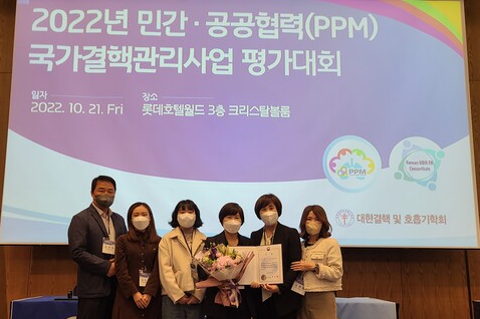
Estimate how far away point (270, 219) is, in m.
3.486
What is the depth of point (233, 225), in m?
3.498
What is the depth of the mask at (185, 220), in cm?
355.7
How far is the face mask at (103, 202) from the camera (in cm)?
361.9
